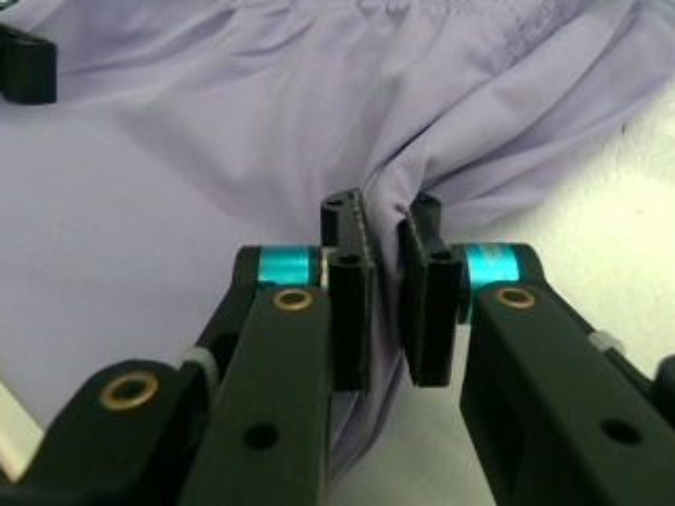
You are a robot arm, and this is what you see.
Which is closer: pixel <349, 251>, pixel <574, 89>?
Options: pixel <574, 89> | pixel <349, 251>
pixel <349, 251>
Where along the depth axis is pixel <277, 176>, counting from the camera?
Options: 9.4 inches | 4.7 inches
4.7 inches
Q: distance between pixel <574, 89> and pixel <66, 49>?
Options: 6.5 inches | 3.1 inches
6.5 inches
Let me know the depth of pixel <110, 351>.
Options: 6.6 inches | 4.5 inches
4.5 inches
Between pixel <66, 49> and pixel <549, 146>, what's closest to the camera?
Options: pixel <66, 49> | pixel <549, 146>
pixel <549, 146>
